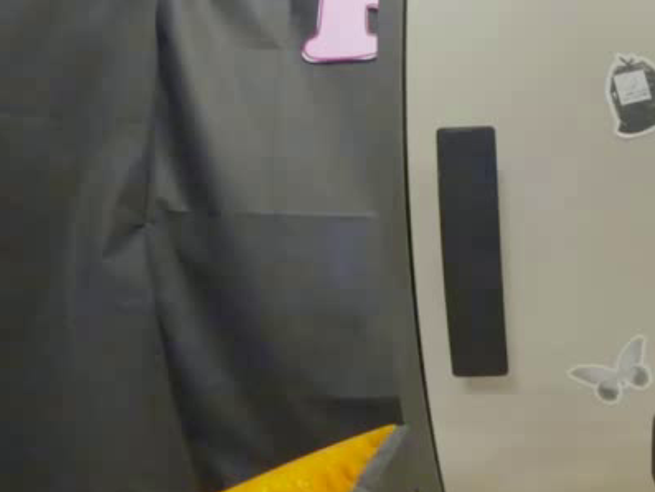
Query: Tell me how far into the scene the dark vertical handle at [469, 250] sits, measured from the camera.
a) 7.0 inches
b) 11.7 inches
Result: b)
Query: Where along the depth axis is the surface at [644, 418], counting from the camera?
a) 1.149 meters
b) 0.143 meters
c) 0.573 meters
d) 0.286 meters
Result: d)
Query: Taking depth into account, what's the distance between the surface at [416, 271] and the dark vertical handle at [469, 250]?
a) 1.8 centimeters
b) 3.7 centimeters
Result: b)
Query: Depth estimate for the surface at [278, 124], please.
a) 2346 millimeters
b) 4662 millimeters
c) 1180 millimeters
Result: c)
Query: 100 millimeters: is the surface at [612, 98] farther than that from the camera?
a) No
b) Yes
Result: b)
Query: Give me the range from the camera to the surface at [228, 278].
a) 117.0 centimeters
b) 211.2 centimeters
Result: a)
